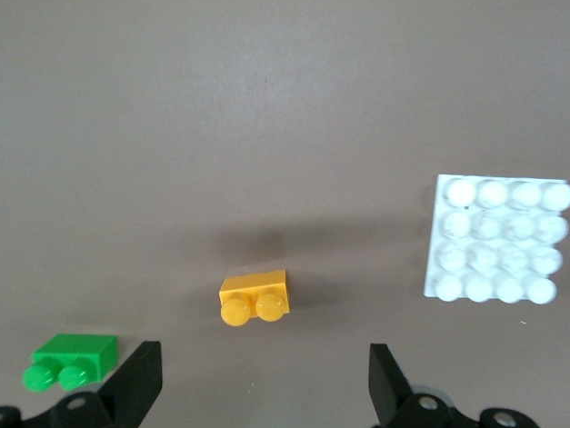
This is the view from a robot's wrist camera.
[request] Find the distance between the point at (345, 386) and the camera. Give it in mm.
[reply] 385 mm
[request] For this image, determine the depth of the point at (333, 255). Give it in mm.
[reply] 358 mm
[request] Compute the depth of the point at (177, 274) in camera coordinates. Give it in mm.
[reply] 359 mm
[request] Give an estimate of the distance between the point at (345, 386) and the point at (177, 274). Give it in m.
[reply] 0.220 m
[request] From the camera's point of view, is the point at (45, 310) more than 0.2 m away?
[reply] yes
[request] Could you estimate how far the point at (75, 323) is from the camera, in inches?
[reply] 14.5 in
